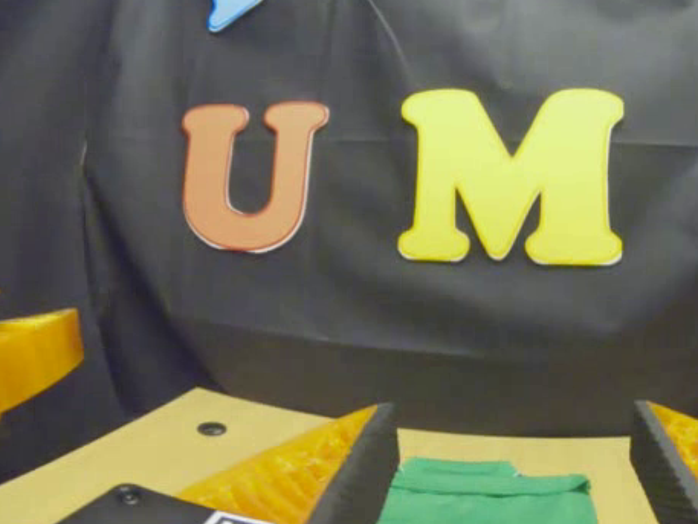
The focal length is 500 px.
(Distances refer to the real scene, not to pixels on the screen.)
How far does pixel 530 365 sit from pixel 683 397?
28.0cm

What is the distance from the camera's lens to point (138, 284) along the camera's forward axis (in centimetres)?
97.6

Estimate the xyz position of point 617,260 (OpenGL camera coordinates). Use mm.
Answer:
(402, -5, -666)

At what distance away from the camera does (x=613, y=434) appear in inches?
28.20

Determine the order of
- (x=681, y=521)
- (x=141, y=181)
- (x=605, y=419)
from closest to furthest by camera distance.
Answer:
1. (x=681, y=521)
2. (x=605, y=419)
3. (x=141, y=181)

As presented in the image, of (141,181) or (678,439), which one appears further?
(141,181)

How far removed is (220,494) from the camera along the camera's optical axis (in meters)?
0.10

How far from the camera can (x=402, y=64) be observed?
0.76m

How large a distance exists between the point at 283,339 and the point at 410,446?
11.75 inches

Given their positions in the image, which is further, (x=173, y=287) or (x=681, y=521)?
(x=173, y=287)

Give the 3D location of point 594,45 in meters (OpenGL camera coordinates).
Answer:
(0.379, 0.398, -0.647)

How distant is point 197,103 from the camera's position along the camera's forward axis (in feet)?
2.94

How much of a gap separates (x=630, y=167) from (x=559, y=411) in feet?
1.55

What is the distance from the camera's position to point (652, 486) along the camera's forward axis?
0.340 feet

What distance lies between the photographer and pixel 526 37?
0.69m

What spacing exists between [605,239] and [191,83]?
83.5cm

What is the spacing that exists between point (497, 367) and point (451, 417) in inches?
5.38

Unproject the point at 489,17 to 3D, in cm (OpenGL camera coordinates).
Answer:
(21.1, 46.0, -69.9)

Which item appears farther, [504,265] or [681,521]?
[504,265]

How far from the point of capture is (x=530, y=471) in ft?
2.09

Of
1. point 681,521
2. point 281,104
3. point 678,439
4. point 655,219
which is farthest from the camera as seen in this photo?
point 281,104

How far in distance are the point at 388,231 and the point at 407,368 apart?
25.9 centimetres

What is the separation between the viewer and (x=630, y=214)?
2.138 feet
